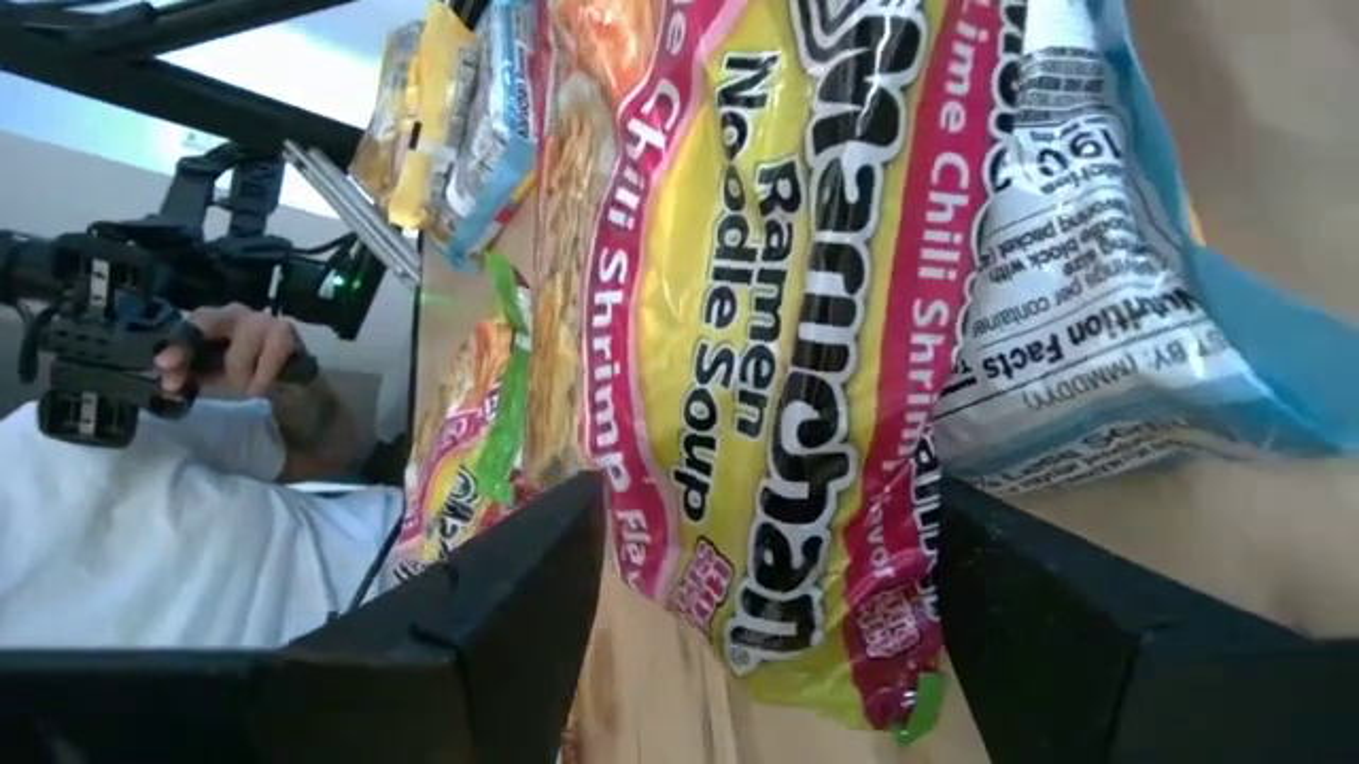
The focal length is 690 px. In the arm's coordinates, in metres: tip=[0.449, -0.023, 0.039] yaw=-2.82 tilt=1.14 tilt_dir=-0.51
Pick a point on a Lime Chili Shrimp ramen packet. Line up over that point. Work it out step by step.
Lime Chili Shrimp ramen packet: pixel (786, 363)
Going straight down, the gripper lands at: (759, 499)
Offset right in the image ≈ 0.028 m
Offset up in the image ≈ 0.009 m
Image right, in the arm's axes = (cos(yaw), sin(yaw)) = (cos(-2.82), sin(-2.82)) = (-0.949, -0.316)
Image up, in the arm's axes = (-sin(yaw), cos(yaw)) = (0.316, -0.949)
Move = offset right · image right + offset up · image up = 0.028 · (-0.949, -0.316) + 0.009 · (0.316, -0.949) = (-0.024, -0.017) m
Target = tip + move = (0.449, -0.023) + (-0.024, -0.017) = (0.425, -0.040) m
Length of the move = √((-0.024)² + (-0.017)²) = 0.029 m
Already lined up (within 0.02 m)? 0.029 ≥ 0.02, so no
